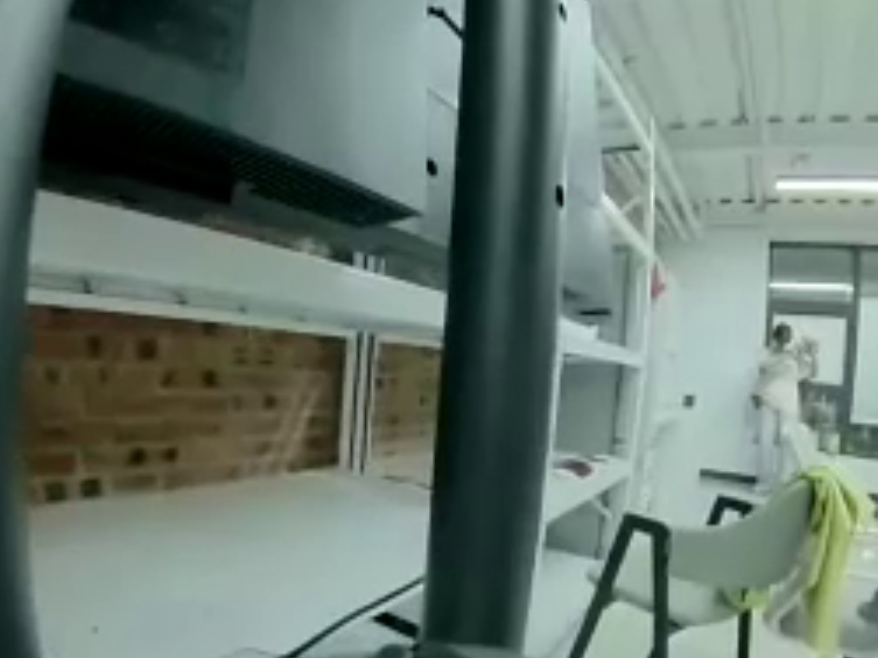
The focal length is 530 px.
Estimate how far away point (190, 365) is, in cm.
116.8
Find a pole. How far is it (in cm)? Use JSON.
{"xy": [494, 187], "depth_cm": 20.0}
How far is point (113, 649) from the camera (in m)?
0.49
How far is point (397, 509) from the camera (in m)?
1.18
